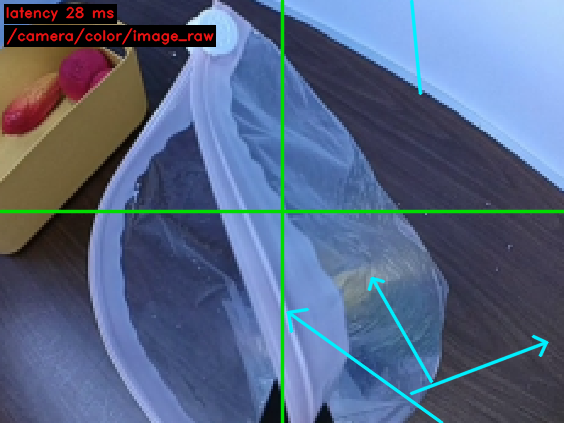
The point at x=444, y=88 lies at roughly 48 cm from the camera.
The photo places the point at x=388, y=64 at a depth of 50 cm.
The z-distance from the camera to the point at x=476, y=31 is 38 cm.
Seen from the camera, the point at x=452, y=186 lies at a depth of 42 cm.
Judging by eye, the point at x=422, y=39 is 45 cm from the camera.
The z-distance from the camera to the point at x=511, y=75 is 39 cm.
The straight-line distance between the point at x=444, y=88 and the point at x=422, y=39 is 8 cm.
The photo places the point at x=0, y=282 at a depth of 37 cm.
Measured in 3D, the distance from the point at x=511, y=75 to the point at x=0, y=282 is 68 cm.
